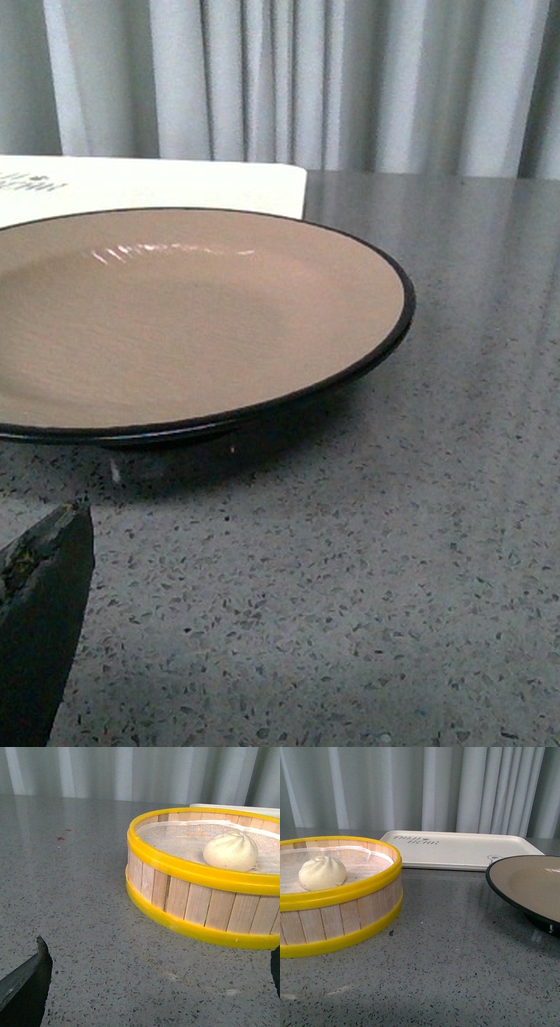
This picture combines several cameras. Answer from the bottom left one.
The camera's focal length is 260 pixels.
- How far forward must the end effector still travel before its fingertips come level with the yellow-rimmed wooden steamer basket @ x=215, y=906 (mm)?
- 102 mm.
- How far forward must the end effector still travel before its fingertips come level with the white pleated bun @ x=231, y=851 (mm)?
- 184 mm.
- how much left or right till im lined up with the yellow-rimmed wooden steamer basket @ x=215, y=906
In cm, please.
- Right by 5.4 cm.
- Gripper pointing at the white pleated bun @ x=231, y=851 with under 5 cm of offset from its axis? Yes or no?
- No.
